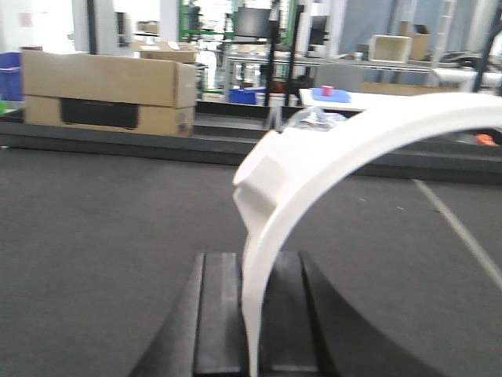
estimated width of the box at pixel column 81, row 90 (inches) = 8.6
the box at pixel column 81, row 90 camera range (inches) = 46.3
